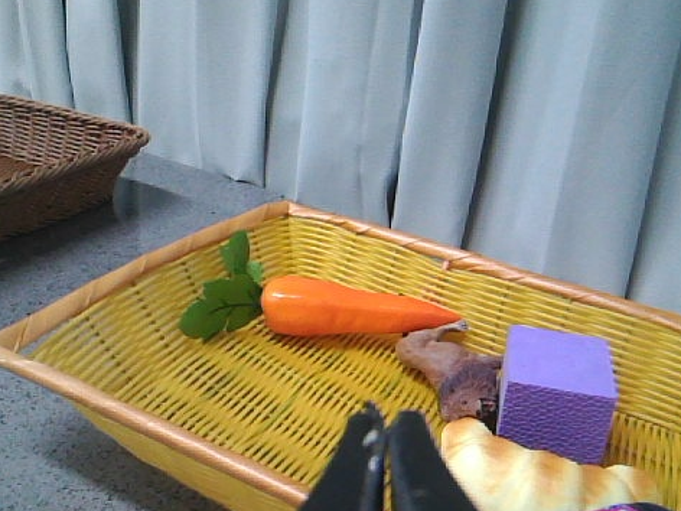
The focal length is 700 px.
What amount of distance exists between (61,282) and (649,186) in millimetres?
503

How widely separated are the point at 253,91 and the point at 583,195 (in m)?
0.360

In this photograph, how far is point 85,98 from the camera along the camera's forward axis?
2.847 feet

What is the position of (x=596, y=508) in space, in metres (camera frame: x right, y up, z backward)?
(0.122, -0.121, -0.330)

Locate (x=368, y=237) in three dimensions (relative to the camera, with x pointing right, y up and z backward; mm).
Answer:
(22, 14, -545)

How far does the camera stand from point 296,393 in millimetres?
441

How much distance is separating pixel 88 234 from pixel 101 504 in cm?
32.8

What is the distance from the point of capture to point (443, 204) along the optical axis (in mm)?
695

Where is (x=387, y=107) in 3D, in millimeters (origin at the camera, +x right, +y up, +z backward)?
(45, 142, -679)

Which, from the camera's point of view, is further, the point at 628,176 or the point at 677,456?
the point at 628,176

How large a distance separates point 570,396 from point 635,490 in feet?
0.182

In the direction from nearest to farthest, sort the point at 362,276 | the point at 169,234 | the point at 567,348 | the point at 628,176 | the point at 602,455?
the point at 602,455 → the point at 567,348 → the point at 362,276 → the point at 628,176 → the point at 169,234

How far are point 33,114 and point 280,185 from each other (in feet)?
0.837

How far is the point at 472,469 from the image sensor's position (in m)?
0.353

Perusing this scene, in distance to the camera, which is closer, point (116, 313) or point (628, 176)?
point (116, 313)

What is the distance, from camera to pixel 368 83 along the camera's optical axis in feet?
2.204

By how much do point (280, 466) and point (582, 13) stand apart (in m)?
0.441

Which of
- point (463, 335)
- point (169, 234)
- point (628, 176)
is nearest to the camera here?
point (463, 335)

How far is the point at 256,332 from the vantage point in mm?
501

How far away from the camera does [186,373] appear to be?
1.455ft

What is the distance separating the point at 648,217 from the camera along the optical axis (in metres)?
0.636

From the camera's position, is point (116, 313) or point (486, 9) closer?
point (116, 313)

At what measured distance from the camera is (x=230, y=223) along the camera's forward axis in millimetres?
523
